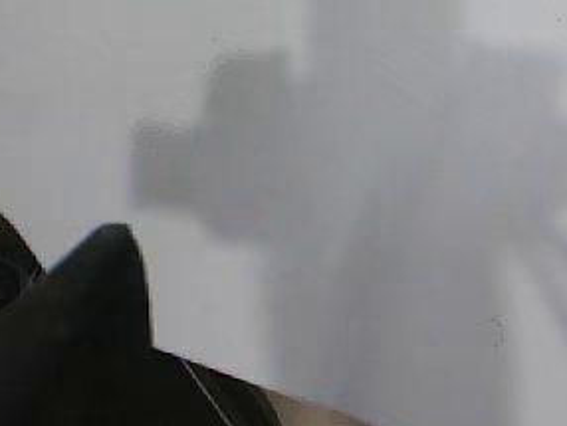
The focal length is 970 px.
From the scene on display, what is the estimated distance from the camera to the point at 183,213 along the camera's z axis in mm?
300

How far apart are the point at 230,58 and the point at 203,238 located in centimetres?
5.6

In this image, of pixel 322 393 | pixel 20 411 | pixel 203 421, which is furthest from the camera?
pixel 203 421

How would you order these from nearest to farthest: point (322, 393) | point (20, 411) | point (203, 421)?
point (20, 411) → point (322, 393) → point (203, 421)

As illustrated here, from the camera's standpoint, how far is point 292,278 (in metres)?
0.297

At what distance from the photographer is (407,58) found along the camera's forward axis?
0.978 feet

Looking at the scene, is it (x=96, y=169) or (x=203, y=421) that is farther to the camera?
(x=203, y=421)

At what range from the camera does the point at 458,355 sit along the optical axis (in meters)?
0.293

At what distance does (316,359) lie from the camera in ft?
0.969

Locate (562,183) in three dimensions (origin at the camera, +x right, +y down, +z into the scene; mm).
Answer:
(85, -9, 293)

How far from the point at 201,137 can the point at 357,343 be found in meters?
0.078

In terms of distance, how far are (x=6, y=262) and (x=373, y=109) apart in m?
0.495

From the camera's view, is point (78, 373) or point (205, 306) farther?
point (205, 306)

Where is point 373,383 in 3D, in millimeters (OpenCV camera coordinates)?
(27, 50, 294)

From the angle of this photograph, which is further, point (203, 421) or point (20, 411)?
point (203, 421)

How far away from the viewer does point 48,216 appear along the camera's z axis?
11.91 inches

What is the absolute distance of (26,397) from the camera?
0.286 ft

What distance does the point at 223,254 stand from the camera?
29.9 centimetres

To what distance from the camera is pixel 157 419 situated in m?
0.769

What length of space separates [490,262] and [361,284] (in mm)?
39

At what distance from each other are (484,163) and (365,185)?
0.122 ft

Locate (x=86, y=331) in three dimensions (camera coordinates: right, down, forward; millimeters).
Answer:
(-19, 11, 100)

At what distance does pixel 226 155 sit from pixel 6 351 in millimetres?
209
